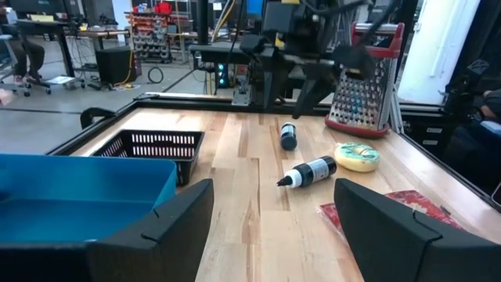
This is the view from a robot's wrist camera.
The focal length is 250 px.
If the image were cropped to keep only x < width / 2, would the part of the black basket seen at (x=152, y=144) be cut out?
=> no
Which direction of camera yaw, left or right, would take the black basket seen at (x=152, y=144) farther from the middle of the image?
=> right
